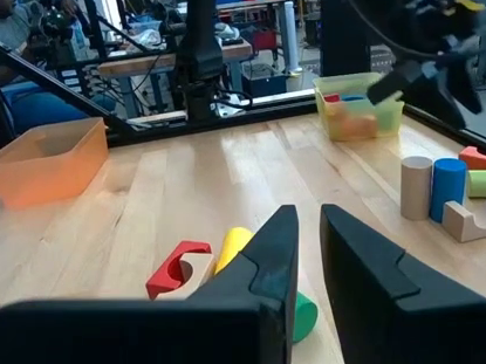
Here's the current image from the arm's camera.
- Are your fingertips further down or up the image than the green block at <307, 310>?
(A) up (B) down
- (A)
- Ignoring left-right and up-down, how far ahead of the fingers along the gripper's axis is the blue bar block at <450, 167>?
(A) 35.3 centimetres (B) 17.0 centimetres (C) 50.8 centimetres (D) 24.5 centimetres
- (D)
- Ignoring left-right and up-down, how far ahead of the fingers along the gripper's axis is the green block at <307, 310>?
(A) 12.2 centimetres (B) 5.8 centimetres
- (A)
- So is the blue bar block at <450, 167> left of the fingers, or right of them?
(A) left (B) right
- (B)
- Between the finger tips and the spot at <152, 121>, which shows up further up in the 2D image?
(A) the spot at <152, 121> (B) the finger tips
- (A)
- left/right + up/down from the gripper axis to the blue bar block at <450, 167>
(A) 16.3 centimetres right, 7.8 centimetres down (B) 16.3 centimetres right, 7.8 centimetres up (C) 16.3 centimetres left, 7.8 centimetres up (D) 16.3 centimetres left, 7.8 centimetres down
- (A)
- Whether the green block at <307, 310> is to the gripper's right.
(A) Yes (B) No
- (A)
